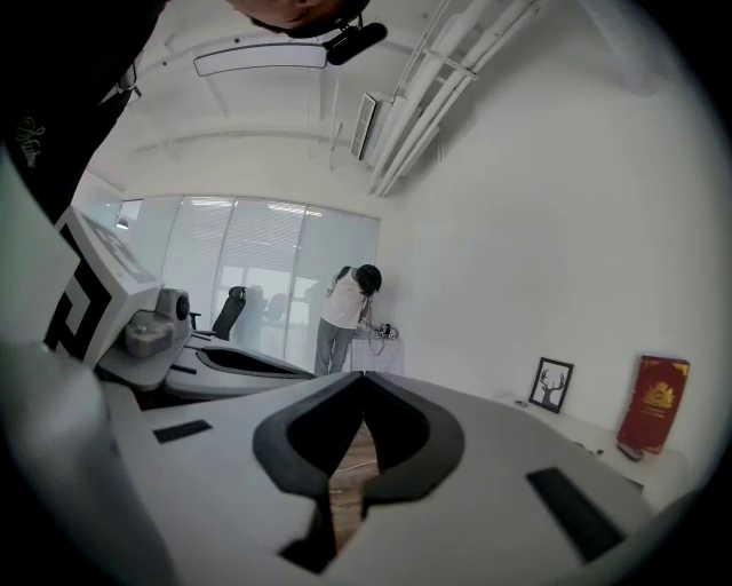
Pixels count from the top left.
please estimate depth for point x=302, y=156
2294 mm
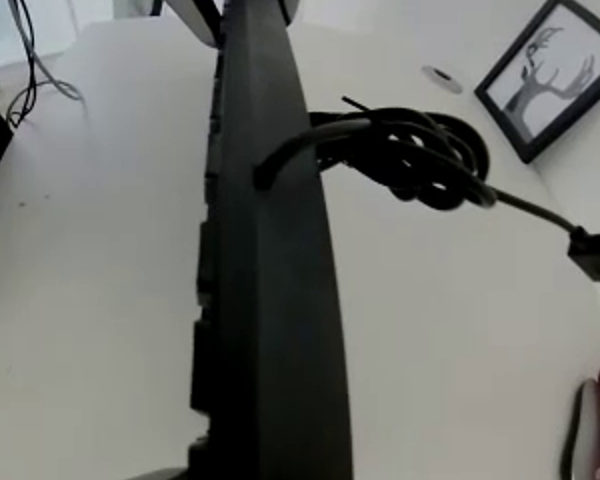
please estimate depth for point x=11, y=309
121 mm
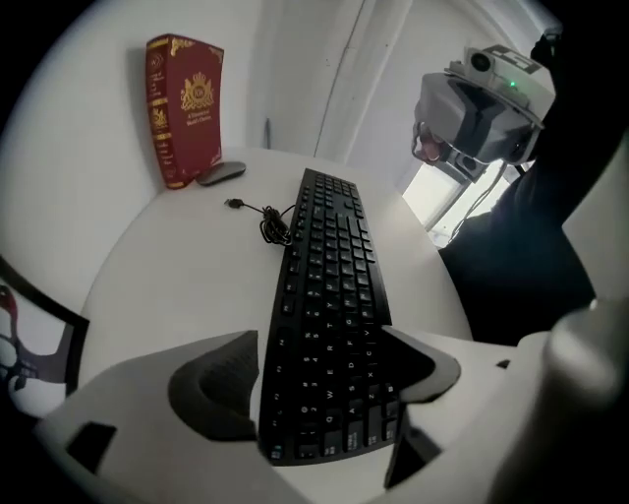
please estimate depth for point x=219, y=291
138 mm
